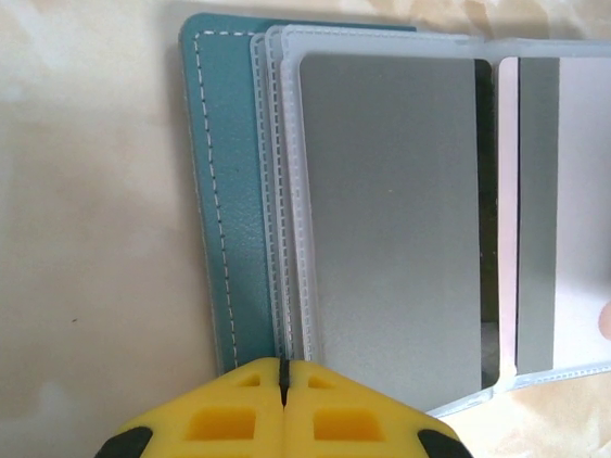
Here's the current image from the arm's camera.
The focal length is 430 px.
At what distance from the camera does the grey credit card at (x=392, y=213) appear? roughly 3.8 inches
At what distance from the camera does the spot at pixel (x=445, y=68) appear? roughly 4.0 inches
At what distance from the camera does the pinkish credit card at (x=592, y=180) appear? roughly 4.8 inches
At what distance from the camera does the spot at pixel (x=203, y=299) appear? roughly 3.5 inches
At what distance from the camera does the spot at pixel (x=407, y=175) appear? roughly 3.9 inches
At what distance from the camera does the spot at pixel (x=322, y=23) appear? roughly 3.9 inches
